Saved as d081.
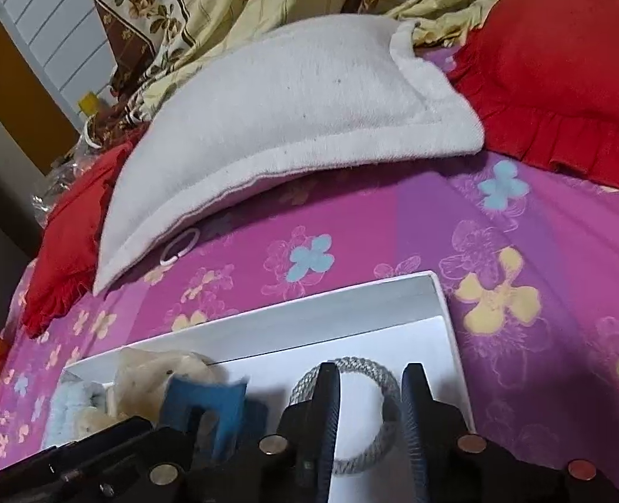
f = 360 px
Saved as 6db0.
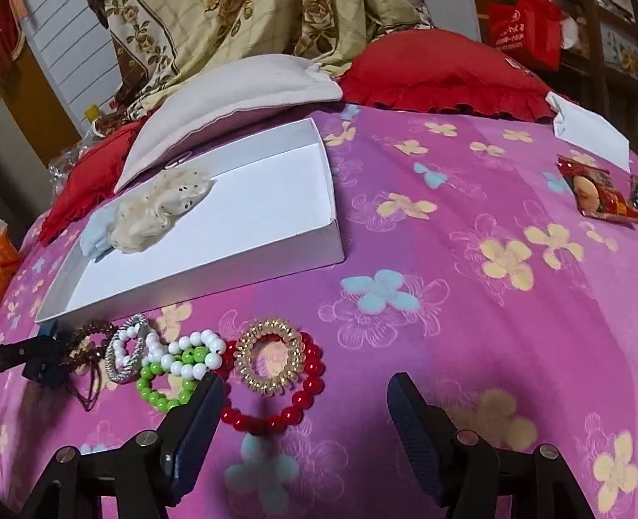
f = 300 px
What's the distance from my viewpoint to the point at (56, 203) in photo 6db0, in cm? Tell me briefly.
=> It's about 52.0 cm away.
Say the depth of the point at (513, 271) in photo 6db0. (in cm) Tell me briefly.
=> 15.5 cm, roughly.
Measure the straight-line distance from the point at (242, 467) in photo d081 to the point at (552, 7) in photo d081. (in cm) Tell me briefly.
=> Around 35.0 cm, point to point.
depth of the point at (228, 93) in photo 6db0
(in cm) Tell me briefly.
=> Approximately 40.8 cm.
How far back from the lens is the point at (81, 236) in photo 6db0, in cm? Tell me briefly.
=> The depth is 29.4 cm.
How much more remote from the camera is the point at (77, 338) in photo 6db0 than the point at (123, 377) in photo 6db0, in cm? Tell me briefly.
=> 4.8 cm, approximately.
